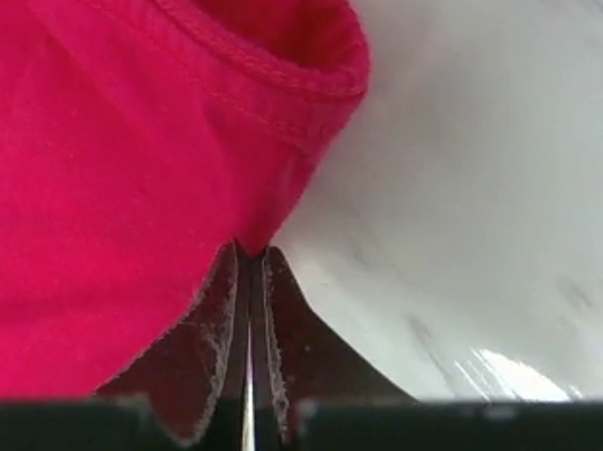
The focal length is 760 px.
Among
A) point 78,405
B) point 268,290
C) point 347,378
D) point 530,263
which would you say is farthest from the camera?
point 530,263

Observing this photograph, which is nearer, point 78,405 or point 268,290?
point 78,405

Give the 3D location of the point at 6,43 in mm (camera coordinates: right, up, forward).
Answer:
(-73, 45, 180)

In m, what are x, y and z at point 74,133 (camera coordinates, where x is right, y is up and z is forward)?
(-0.054, 0.022, 0.175)

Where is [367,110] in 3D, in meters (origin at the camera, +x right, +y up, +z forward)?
(0.013, 0.023, 0.148)

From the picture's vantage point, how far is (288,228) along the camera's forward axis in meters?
0.163

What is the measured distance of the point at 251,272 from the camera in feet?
0.429

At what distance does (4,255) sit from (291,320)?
0.385 feet

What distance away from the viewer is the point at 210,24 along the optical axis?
148mm

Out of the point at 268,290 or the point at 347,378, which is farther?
the point at 268,290

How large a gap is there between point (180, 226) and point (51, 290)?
1.78 inches

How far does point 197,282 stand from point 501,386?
6.8 centimetres

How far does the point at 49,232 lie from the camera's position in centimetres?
18.5

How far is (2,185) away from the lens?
19.0 cm

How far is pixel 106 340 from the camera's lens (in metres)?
0.188

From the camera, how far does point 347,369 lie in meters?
0.089

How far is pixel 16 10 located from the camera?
175 millimetres

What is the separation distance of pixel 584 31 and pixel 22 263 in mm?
142

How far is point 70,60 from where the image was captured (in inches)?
6.72

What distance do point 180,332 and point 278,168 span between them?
6.0 cm

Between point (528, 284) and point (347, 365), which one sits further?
point (528, 284)

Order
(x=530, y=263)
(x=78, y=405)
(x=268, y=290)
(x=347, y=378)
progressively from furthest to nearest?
(x=530, y=263) > (x=268, y=290) > (x=347, y=378) > (x=78, y=405)

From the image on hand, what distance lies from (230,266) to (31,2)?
87mm
